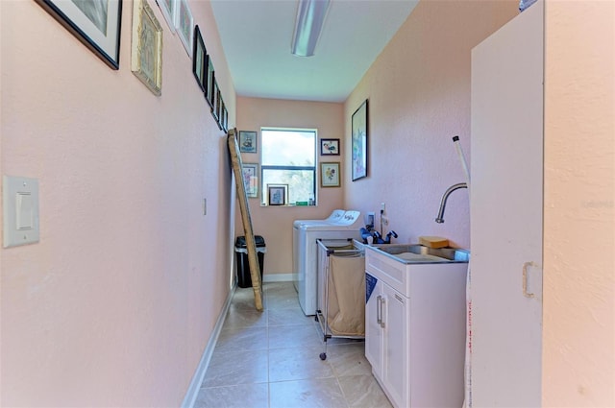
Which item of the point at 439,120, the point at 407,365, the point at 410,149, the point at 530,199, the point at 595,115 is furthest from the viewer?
the point at 410,149

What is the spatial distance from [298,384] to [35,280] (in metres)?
1.72

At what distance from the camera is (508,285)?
849 millimetres

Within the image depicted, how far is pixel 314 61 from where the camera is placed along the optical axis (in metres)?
3.01

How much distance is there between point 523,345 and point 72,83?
1.34m

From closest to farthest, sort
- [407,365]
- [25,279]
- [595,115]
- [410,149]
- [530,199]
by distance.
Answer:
[25,279], [595,115], [530,199], [407,365], [410,149]

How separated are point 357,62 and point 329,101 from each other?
1206 mm

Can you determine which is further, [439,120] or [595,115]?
[439,120]

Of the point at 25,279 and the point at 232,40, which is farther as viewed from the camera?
the point at 232,40

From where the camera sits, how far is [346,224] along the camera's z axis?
10.8 ft

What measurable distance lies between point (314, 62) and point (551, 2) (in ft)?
8.46

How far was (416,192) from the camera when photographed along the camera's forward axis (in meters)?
2.14

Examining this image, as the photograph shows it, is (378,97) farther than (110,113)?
Yes

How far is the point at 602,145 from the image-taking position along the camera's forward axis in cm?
64

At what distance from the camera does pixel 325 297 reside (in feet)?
7.93

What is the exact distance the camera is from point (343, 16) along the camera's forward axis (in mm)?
2279

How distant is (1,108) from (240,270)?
3534 mm

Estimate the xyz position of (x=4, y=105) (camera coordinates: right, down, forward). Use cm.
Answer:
(-50, -16, 46)

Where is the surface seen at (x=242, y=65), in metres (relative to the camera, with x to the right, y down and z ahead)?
(-0.73, -1.56, 3.14)

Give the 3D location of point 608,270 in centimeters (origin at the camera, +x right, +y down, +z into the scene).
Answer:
(68, 15, 63)

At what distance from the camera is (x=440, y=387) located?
1438 millimetres

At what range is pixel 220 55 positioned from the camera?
8.74 ft

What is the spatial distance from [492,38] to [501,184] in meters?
0.49
